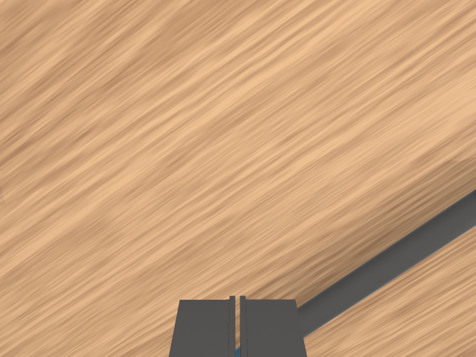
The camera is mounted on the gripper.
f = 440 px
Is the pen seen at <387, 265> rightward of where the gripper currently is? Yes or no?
Yes

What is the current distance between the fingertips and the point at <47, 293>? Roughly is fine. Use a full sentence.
Measured from the fingertips, the point at <47, 293> is 7 centimeters away.

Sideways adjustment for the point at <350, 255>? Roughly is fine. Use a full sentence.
The side-to-side move that centers the gripper on the point at <350, 255> is 4 centimeters right.

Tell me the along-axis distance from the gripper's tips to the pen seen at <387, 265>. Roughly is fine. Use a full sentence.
Along the gripper's pointing direction, the pen seen at <387, 265> lies ahead of the fingertips by 3 centimeters.

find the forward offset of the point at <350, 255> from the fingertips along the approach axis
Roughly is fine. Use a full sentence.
To be level with the point at <350, 255>, the gripper must still advance 4 centimeters.

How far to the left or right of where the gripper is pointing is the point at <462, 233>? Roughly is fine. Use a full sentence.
For the fingers to line up with the point at <462, 233>, the hand should shift 7 centimeters right.

